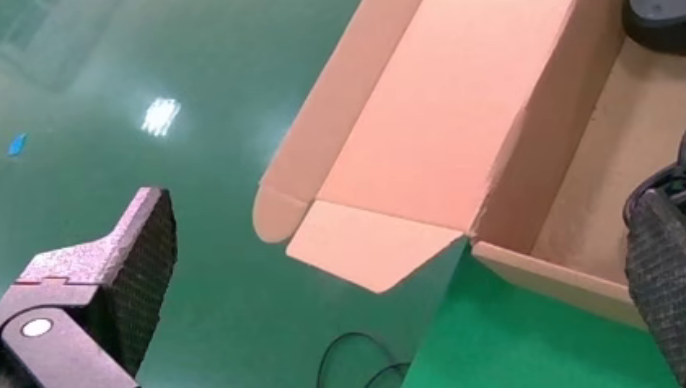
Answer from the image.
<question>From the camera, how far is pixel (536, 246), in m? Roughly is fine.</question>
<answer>0.4 m</answer>
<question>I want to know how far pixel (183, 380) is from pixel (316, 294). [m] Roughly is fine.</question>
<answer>0.4 m</answer>
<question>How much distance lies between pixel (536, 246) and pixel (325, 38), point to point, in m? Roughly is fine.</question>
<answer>1.6 m</answer>
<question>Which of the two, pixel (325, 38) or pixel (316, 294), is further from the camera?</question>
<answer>pixel (325, 38)</answer>
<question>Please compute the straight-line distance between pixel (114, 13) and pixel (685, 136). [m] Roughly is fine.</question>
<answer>2.5 m</answer>
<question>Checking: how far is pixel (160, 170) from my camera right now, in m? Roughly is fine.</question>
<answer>2.0 m</answer>
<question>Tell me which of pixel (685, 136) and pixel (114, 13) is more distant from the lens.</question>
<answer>pixel (114, 13)</answer>
